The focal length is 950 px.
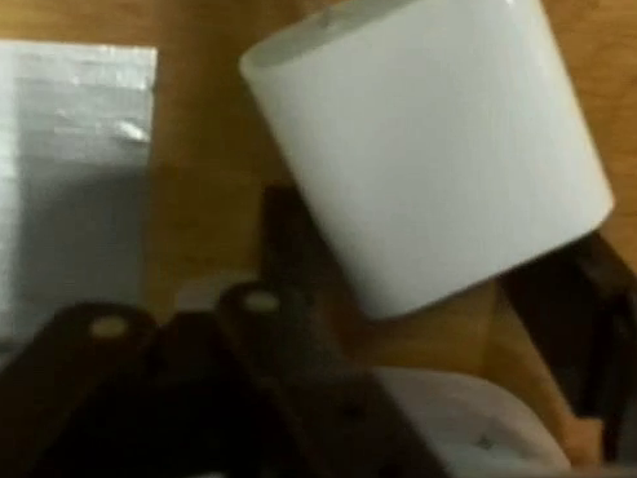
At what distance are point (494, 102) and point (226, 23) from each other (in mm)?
47

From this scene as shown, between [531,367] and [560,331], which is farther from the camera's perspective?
[531,367]

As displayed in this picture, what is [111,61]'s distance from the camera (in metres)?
0.15

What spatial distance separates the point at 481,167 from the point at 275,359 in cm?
4.5

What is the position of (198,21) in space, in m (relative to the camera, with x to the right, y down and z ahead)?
(-0.020, -0.035, 0.152)

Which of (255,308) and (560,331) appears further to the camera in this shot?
(560,331)

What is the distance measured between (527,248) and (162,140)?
62mm

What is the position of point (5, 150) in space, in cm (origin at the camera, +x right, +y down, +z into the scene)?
(-5.2, -1.5, 15.6)

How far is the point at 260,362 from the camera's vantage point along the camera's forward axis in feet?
0.36

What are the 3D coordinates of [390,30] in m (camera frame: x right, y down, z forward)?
(0.010, -0.028, 0.128)

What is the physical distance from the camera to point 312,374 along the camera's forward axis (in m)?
0.10

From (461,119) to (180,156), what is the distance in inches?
1.99

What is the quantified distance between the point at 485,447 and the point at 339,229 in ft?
0.15

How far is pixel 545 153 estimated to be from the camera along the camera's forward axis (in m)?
0.14

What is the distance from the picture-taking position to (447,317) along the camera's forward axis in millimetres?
176

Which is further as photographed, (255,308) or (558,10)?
(558,10)

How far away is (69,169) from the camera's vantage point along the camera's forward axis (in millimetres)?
158

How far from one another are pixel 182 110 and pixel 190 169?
10mm

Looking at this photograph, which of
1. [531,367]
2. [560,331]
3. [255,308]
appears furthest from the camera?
[531,367]

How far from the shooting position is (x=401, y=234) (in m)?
0.14

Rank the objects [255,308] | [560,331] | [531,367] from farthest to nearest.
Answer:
[531,367]
[560,331]
[255,308]

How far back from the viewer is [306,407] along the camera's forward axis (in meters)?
0.10

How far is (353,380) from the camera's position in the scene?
0.10m
